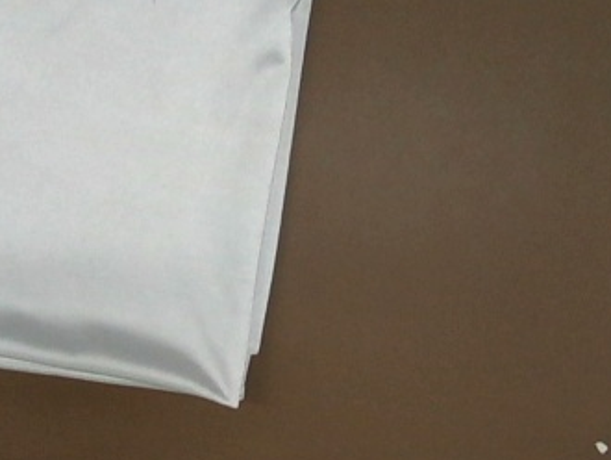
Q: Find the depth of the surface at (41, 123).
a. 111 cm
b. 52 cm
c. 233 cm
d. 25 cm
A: b
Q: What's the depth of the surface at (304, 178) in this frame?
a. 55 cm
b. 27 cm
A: a
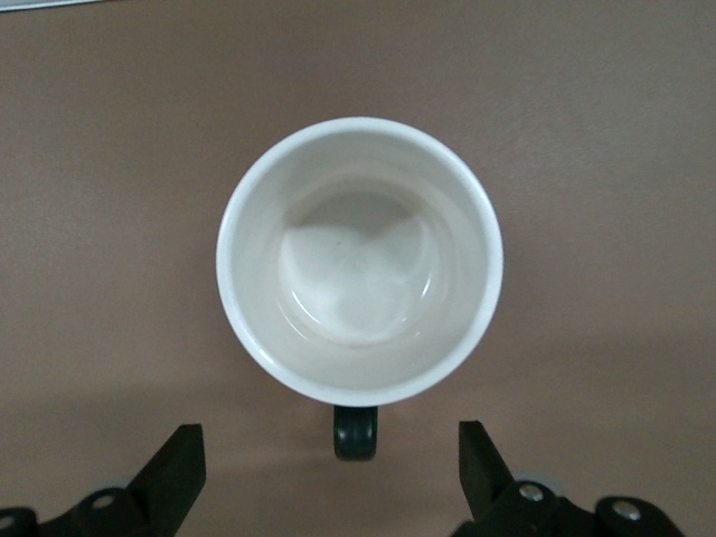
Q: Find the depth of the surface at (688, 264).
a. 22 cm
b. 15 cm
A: a
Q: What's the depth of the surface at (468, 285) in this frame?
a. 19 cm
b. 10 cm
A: a
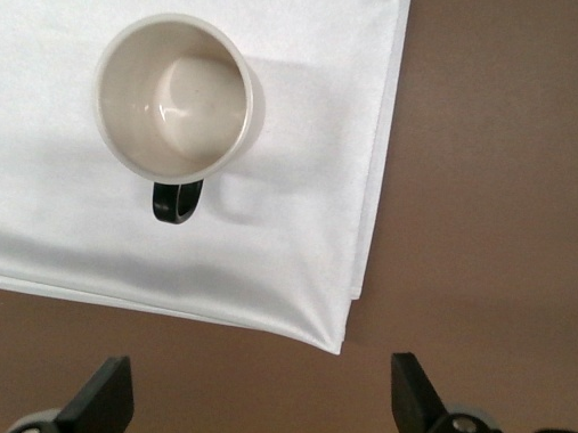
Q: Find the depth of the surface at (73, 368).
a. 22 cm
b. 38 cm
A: b
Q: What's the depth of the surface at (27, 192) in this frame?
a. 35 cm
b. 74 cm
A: a
